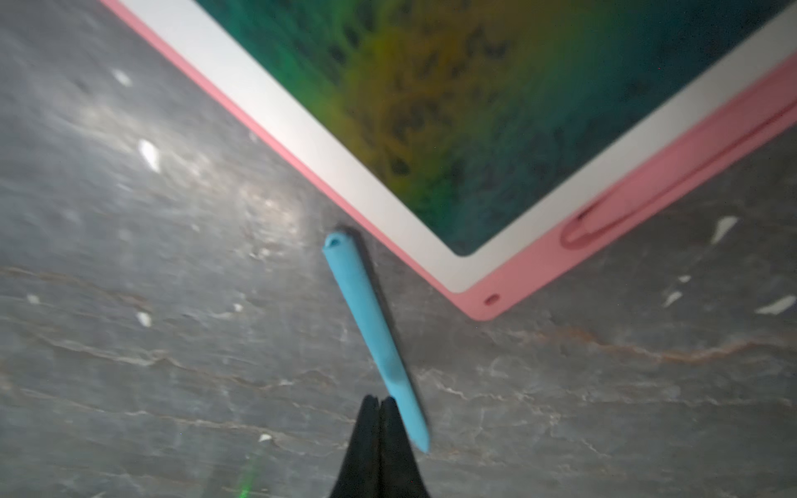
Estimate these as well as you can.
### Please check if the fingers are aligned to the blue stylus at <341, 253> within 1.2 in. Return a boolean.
False

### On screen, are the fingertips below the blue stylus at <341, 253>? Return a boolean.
True.

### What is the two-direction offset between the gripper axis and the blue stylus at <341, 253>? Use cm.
1.3 cm to the left and 5.3 cm up.

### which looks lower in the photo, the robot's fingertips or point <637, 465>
Point <637, 465>.

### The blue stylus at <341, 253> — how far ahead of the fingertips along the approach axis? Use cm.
Around 0.5 cm.

